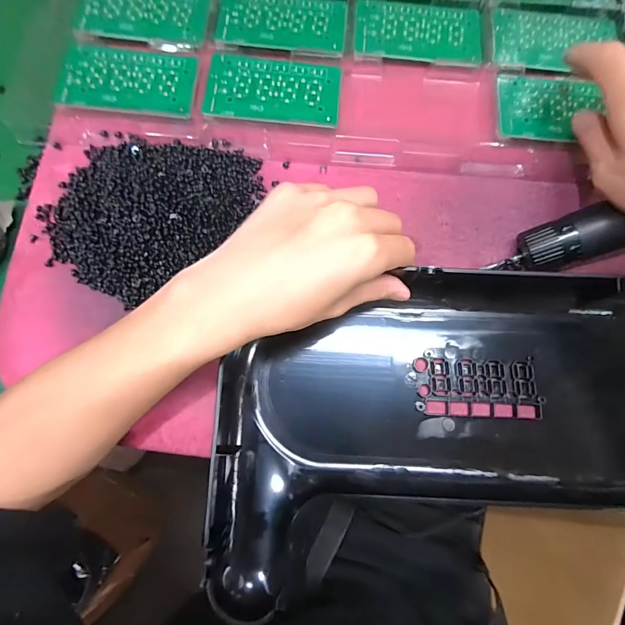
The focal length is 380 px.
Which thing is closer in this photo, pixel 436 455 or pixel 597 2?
pixel 436 455

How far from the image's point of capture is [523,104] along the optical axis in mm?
304

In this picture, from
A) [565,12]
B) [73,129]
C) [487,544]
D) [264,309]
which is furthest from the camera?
[487,544]

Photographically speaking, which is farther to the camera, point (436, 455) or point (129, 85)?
point (129, 85)

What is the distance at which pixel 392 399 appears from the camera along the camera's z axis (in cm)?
26.6

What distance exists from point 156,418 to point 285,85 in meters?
0.273

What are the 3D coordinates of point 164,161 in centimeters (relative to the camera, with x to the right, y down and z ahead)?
(-10.9, -11.0, 27.8)

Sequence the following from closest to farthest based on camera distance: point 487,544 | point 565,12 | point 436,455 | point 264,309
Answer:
point 264,309, point 436,455, point 565,12, point 487,544

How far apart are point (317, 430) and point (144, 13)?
363mm

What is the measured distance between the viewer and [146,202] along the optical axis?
264 mm

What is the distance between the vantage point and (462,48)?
31.7 cm

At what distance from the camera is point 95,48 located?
0.999ft

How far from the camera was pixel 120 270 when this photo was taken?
0.880 ft

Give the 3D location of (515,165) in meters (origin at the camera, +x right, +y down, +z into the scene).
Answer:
(0.160, -0.116, 0.299)

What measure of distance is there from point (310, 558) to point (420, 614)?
0.373 ft

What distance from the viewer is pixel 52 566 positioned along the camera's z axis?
0.227 meters

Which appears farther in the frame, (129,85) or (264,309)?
(129,85)

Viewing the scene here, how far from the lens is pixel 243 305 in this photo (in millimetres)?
196

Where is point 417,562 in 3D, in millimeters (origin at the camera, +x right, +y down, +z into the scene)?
(106, 253, 386)

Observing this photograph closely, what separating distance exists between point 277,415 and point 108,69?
300 mm

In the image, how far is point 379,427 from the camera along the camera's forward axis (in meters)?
0.264

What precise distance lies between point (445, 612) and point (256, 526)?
257 millimetres

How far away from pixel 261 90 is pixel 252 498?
30.0cm
